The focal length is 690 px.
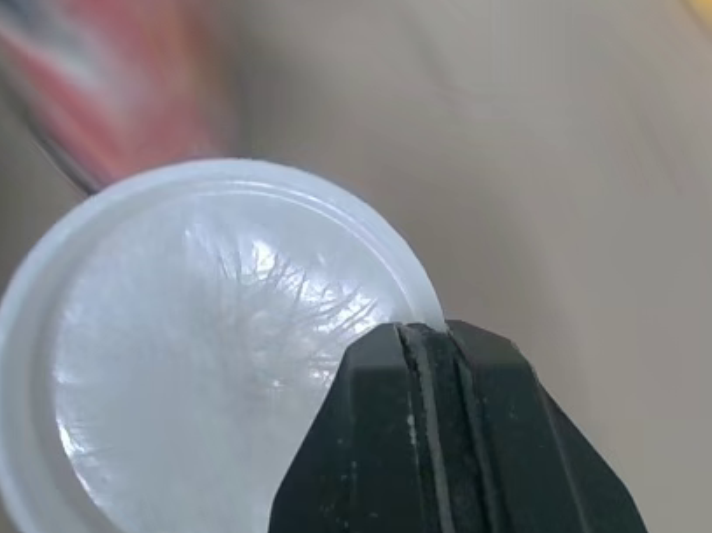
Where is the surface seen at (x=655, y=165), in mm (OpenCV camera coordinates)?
(135, -46, 306)

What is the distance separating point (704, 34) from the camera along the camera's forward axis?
34.2 cm

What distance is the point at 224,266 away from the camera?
0.111m

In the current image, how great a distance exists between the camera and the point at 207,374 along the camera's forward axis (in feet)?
0.366

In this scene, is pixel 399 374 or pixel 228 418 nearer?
pixel 399 374

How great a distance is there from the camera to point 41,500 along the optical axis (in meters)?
0.104

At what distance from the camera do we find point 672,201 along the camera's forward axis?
0.978 ft

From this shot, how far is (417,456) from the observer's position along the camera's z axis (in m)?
0.064

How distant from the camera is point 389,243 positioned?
0.108 meters

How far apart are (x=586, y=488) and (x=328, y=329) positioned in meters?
0.056

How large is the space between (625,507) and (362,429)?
0.026 m

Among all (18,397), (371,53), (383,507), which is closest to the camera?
(383,507)

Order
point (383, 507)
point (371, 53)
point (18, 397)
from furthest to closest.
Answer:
point (371, 53)
point (18, 397)
point (383, 507)

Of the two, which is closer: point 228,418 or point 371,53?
point 228,418

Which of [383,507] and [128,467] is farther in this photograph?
[128,467]

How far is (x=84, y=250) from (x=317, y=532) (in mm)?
69

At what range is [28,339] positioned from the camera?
10.8 centimetres

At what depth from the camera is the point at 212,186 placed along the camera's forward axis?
0.359 feet

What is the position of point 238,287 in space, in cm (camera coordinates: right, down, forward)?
(-1.9, 0.3, 11.2)

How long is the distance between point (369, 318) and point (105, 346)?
4.3cm

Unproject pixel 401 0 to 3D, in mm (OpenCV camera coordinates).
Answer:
(23, -133, 343)

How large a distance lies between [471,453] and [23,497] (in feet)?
0.241

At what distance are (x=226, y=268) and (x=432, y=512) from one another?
0.205 ft
